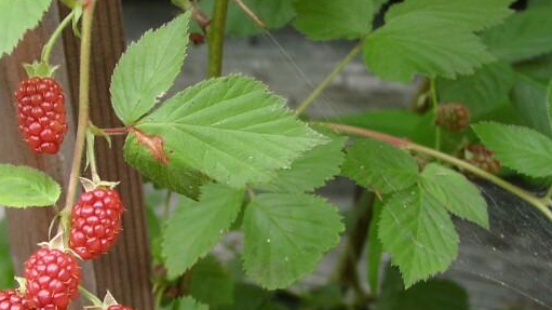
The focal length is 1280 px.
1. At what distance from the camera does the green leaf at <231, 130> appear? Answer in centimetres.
Around 36.5 centimetres.
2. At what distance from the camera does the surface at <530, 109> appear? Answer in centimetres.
Around 54.2 centimetres.
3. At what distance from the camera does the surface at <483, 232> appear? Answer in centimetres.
Around 50.0 centimetres.
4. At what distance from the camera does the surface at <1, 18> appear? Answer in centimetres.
Around 35.6 centimetres.
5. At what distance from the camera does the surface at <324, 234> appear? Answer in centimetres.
Around 44.5 centimetres.
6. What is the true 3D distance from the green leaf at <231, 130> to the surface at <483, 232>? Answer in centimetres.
Around 17.5 centimetres.
